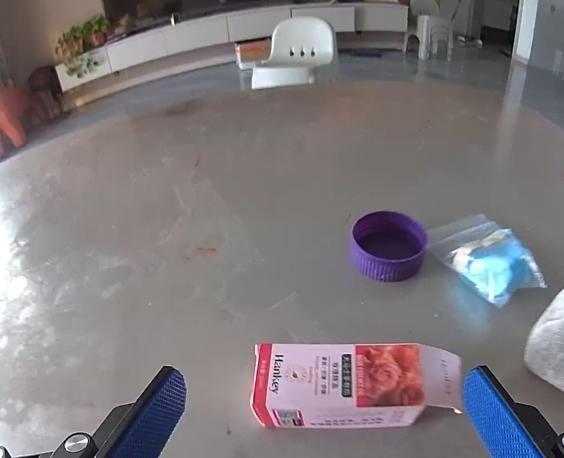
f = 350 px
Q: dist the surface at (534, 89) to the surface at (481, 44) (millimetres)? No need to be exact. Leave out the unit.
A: 1681
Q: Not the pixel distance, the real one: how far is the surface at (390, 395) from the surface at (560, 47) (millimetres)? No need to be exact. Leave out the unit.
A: 4212
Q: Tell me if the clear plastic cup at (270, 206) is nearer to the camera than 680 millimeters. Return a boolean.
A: no clear plastic cup visible
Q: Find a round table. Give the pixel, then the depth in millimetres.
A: (264, 217), 251 millimeters
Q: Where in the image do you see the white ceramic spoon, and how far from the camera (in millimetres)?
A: not in the image
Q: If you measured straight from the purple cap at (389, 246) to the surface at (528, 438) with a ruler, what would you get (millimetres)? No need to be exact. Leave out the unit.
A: 159
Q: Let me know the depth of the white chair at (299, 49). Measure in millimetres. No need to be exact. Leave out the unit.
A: 1313
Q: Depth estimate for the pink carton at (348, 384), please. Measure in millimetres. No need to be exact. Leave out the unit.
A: 119
